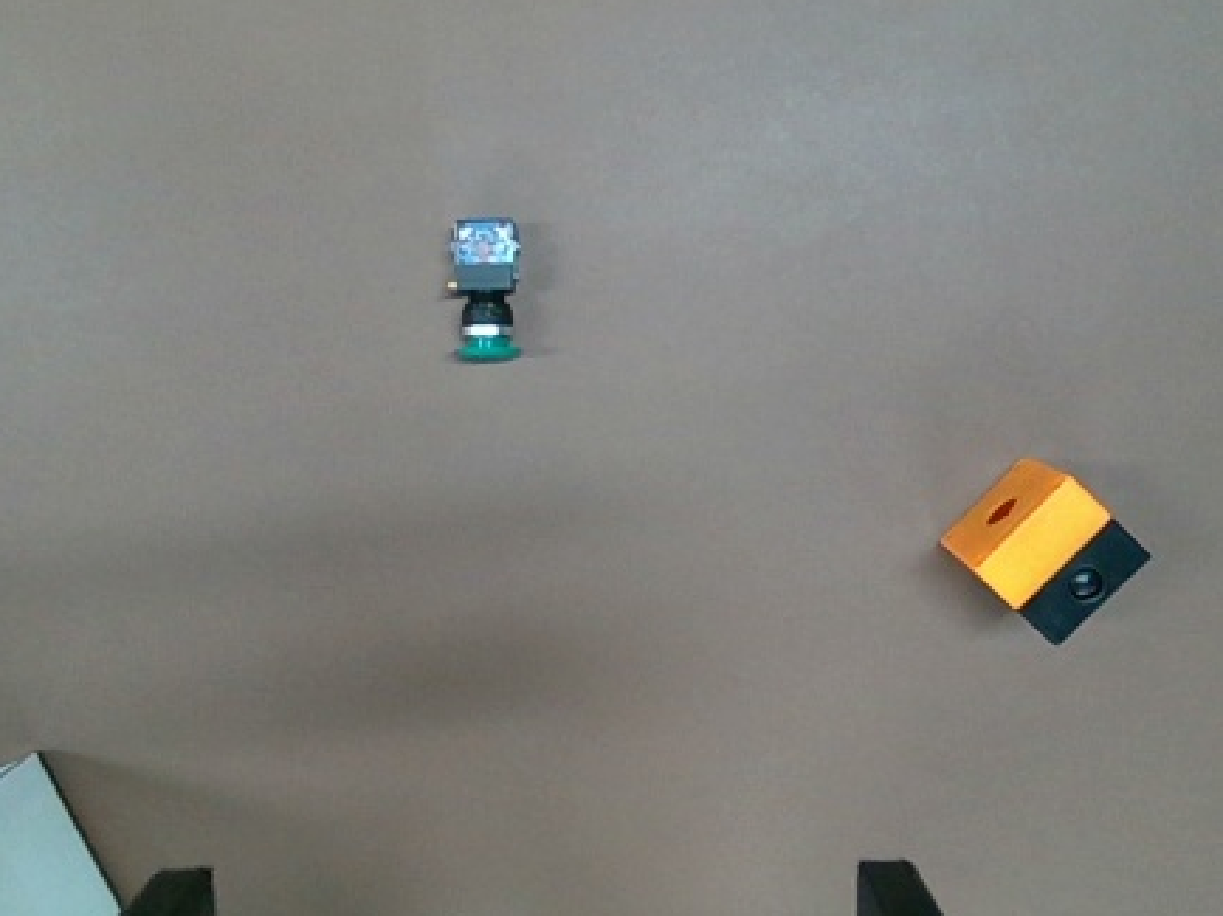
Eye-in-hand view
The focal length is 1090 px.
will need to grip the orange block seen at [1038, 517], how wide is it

About 2.9 inches

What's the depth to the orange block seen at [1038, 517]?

About 23.0 inches

